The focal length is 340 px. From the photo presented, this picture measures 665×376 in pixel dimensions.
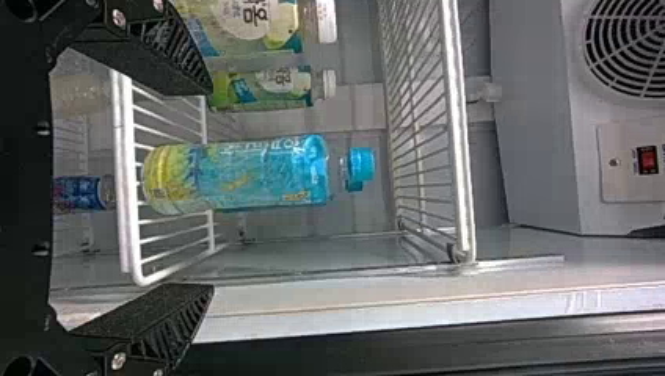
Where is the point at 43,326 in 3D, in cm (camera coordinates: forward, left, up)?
(7.7, 6.7, -3.2)

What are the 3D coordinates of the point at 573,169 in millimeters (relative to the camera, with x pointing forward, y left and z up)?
(438, -305, 22)

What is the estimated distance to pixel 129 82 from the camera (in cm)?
28.2

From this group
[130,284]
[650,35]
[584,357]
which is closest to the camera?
[584,357]

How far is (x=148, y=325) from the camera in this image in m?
0.120

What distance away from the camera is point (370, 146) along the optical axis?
631 millimetres

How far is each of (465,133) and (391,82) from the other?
0.325 metres

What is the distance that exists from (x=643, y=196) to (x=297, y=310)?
1.398ft

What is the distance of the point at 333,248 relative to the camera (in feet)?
1.580

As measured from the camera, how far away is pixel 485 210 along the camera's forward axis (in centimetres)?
62.3

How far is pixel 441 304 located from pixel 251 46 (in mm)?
266

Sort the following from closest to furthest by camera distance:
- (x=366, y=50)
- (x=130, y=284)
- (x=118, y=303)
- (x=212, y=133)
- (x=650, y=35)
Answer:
(x=118, y=303) → (x=130, y=284) → (x=650, y=35) → (x=212, y=133) → (x=366, y=50)

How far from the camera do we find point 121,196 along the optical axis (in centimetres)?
27.9

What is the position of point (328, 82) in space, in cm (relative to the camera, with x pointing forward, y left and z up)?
(46.4, 1.3, 14.2)

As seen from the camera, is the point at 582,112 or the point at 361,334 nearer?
the point at 361,334

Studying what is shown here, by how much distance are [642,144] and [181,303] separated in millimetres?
497

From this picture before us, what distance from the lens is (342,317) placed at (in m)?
0.218

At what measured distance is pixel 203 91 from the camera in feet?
0.605

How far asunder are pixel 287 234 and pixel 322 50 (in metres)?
0.348

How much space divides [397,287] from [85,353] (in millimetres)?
218

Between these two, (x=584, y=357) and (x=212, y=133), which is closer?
(x=584, y=357)

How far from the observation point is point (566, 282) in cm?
24.7

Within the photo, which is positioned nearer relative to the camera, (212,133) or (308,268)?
(308,268)
